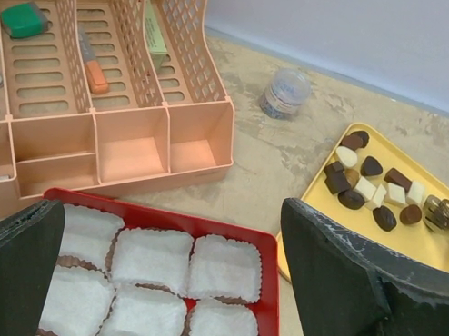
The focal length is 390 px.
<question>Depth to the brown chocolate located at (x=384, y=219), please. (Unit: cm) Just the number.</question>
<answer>53.7</answer>
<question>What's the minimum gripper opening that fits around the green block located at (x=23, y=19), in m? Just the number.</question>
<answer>0.054</answer>
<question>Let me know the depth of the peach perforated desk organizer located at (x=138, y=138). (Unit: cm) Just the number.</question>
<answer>47.2</answer>
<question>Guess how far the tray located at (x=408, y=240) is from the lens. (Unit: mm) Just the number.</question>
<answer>542</answer>
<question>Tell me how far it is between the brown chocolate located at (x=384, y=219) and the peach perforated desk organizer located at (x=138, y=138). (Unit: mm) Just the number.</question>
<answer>355</answer>
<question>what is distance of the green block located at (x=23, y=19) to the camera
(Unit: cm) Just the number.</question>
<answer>51.7</answer>
